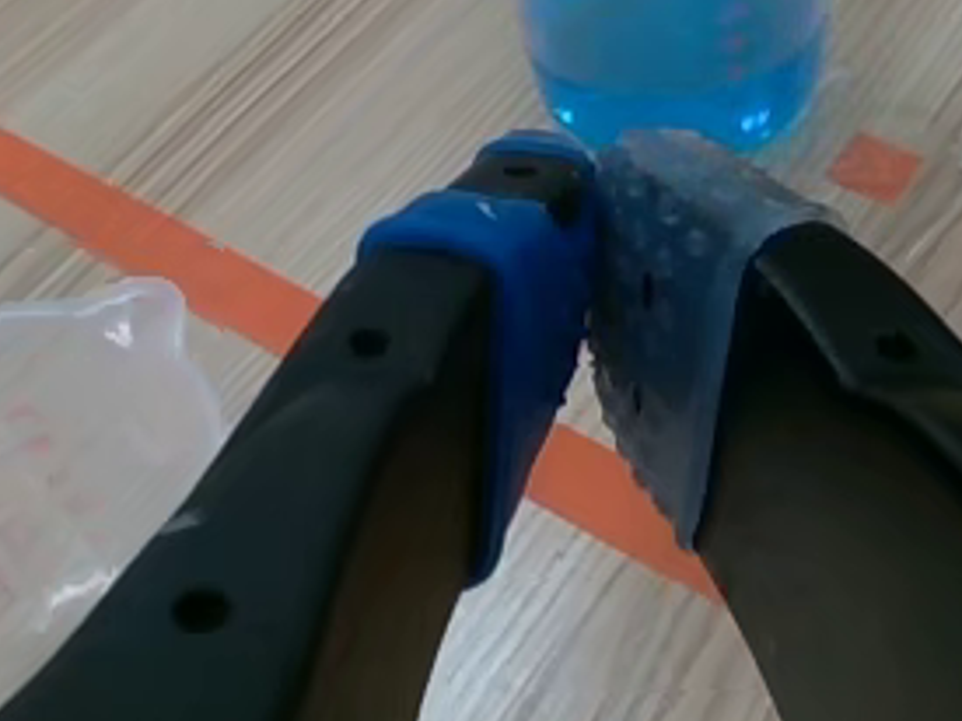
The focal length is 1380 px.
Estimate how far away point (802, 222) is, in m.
0.096
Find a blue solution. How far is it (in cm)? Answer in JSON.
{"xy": [701, 36], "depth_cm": 32.1}
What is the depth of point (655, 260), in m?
0.103
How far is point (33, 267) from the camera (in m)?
0.382
